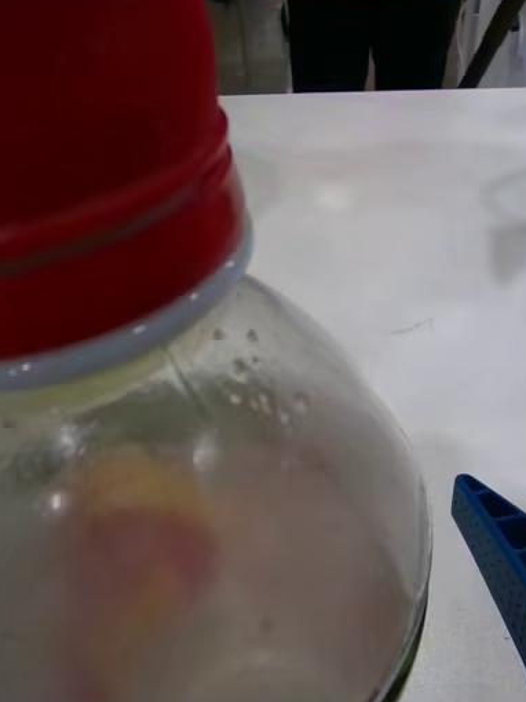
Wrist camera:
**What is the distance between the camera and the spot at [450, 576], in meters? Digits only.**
0.205

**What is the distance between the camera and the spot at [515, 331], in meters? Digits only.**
0.306

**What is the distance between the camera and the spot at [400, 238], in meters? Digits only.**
0.397

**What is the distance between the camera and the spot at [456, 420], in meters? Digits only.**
0.262

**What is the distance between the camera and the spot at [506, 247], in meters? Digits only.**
0.373

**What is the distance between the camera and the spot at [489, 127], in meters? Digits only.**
0.540

